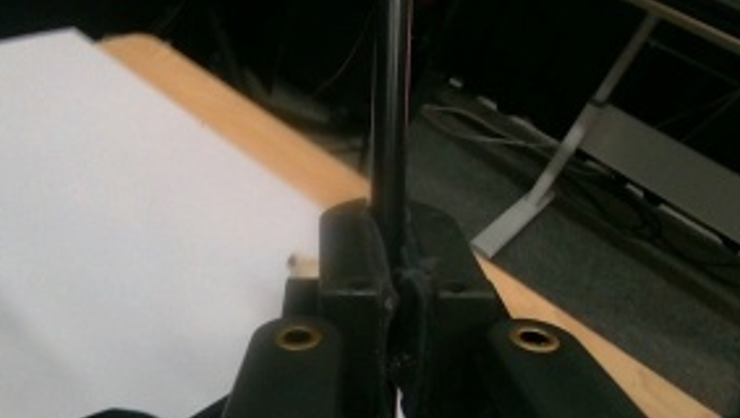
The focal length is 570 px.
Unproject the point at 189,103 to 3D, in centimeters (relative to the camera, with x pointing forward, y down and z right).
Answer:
(58.2, -11.0, -18.8)

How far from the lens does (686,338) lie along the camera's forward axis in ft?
5.25

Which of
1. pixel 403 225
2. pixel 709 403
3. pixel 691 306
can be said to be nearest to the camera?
pixel 403 225

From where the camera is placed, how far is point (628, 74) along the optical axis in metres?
1.59

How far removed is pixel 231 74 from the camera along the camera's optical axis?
1.59m

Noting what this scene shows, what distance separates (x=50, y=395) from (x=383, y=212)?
0.930 feet

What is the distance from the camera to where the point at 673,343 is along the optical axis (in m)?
1.56

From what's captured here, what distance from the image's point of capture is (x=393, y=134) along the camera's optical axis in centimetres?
9.6

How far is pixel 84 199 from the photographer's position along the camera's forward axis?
407 millimetres

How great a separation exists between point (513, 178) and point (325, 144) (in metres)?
0.68

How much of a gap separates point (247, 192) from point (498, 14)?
1.88 metres

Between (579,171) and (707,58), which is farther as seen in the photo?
(579,171)

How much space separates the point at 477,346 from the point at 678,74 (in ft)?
5.63

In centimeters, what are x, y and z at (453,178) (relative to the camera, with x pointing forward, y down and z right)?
(184.5, -9.5, 26.2)

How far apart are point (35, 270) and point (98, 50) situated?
0.986 feet

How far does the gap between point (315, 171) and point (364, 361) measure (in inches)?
19.32

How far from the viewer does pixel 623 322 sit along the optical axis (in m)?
1.56

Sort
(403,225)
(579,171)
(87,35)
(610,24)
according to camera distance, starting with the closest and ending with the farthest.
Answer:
(403,225), (87,35), (610,24), (579,171)

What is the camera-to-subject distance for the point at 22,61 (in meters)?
0.51

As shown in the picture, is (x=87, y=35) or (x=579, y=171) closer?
(x=87, y=35)

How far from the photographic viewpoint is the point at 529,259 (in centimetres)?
163.6

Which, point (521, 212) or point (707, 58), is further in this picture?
point (521, 212)

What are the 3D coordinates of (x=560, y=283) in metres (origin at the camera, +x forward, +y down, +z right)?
(1.600, 0.206, 0.520)
